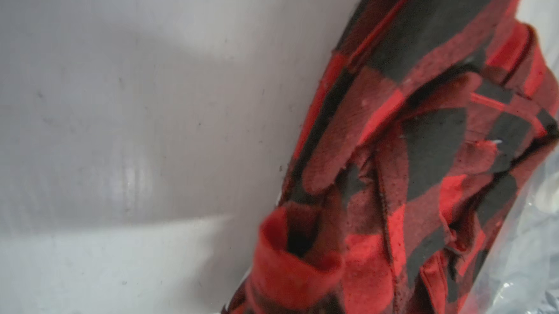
Q1. How distant is the plaid shirt at <429, 133> from the gripper fingertips? A rough figure will do.
A1. Roughly 3in

